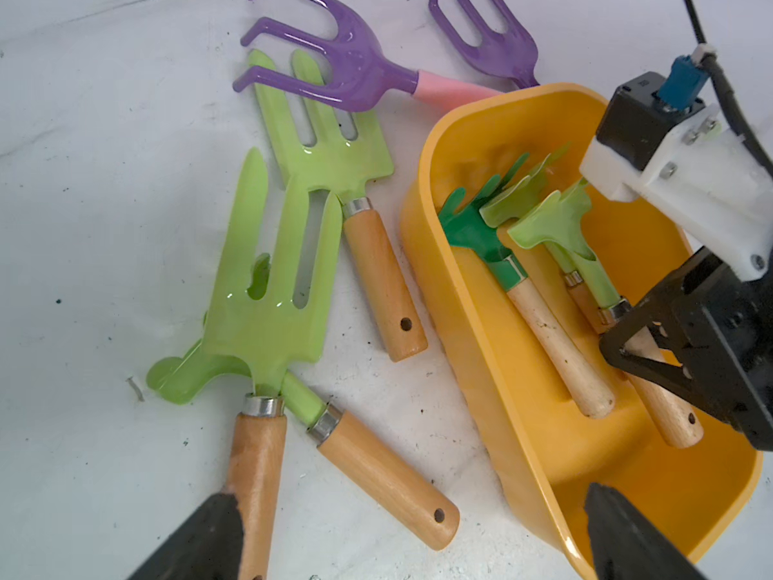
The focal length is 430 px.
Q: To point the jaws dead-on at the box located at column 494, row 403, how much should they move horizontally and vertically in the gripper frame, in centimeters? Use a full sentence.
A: The in-plane displacement from the gripper axis to the box located at column 494, row 403 amounts to 5 centimeters right and 6 centimeters down.
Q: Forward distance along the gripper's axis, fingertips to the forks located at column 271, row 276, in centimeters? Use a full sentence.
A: In the pointing direction, the distance still to close between the jaws and the forks located at column 271, row 276 is 13 centimeters.
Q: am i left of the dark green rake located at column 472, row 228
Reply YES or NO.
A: YES
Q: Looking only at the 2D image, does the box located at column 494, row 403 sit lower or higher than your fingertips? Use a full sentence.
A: In the 2D image, the box located at column 494, row 403 appears higher than the fingertips.
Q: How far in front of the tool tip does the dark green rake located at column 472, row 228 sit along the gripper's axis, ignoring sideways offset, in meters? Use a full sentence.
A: The approach depth from the fingertips to the dark green rake located at column 472, row 228 is about 0.19 meters.
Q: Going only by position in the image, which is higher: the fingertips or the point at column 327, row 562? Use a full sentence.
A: In the image, the fingertips appear higher than the point at column 327, row 562.
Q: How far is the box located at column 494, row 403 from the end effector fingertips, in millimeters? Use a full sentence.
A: The box located at column 494, row 403 sits 125 millimeters from the gripper's fingertips.
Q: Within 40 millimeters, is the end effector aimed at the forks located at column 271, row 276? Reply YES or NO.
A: NO
